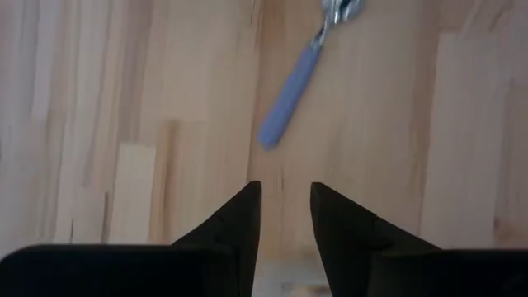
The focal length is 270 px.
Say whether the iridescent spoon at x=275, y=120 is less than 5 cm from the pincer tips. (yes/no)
no
